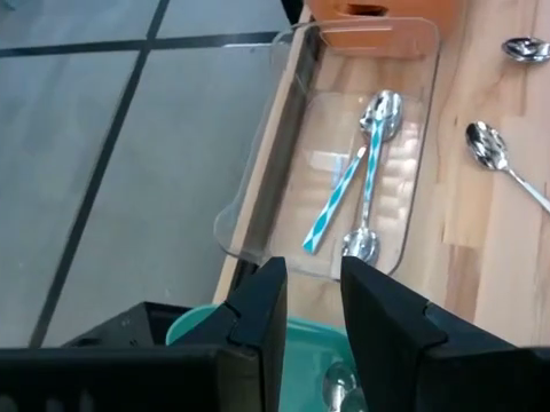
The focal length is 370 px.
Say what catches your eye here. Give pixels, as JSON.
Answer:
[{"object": "clear bin", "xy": [252, 218]}]

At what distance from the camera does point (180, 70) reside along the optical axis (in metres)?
1.772

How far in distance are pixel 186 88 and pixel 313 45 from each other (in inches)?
53.21

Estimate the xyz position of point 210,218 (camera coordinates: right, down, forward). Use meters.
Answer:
(-0.252, 0.047, 1.457)

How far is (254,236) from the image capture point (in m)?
0.430

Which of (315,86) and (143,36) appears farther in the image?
(143,36)

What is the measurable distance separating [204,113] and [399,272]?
1414mm

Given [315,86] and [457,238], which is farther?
[315,86]

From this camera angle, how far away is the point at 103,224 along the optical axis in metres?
1.636

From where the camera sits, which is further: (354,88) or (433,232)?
(354,88)

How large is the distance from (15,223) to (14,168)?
0.344m

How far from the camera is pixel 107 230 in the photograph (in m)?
1.618

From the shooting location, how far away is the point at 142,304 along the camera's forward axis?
78.3 centimetres

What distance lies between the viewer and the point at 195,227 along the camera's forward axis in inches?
57.86

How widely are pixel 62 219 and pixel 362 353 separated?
194.4 centimetres

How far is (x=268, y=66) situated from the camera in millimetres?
1594

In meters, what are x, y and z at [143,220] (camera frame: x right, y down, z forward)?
(-0.552, 0.061, 1.567)

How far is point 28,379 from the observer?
0.036 metres
